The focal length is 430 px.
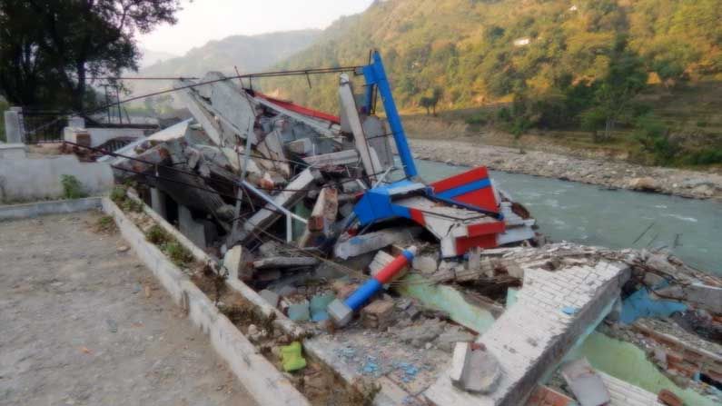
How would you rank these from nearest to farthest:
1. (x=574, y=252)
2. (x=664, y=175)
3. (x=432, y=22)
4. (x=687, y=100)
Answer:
1. (x=574, y=252)
2. (x=664, y=175)
3. (x=687, y=100)
4. (x=432, y=22)

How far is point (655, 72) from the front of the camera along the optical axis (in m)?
29.3

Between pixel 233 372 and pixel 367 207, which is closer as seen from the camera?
pixel 233 372

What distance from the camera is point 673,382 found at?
384 centimetres

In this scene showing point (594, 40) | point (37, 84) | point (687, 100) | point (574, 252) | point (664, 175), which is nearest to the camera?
point (574, 252)

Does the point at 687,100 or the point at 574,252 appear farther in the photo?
the point at 687,100

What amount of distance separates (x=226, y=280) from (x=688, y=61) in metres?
36.3

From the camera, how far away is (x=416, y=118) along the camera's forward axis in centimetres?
4153

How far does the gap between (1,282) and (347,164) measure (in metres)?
5.90

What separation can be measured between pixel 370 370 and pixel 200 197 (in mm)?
4735

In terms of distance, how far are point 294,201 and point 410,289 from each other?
2.62 m

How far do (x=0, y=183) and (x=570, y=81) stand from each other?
3413 centimetres

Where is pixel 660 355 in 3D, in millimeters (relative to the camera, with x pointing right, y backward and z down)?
(2840, -4121, 1446)

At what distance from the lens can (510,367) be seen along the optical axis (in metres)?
3.18

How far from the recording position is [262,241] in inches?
283

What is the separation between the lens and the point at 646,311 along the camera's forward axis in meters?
5.09

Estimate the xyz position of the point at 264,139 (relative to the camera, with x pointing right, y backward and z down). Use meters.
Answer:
(-1.91, -8.62, -1.26)

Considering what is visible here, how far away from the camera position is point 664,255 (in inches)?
255

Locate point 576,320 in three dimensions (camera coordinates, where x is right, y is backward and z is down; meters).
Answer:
(1.88, -3.80, 1.02)

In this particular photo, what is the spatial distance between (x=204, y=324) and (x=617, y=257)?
4.47 m

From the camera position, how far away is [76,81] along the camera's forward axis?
16141 mm

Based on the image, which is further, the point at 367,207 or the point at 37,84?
the point at 37,84

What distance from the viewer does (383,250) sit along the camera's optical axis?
22.1 ft
